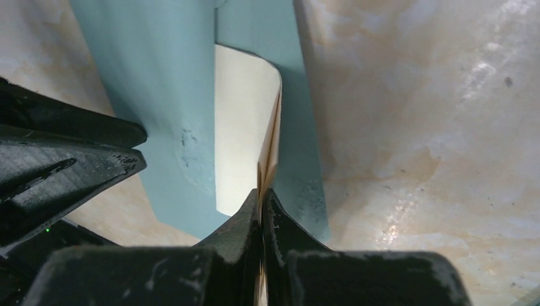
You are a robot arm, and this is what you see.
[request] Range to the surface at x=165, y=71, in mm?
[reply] about 151 millimetres
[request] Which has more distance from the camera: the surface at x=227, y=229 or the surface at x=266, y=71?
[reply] the surface at x=266, y=71
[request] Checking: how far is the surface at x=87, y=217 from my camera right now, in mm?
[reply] about 370 millimetres
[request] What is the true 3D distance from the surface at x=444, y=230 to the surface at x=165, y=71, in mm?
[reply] about 170 millimetres
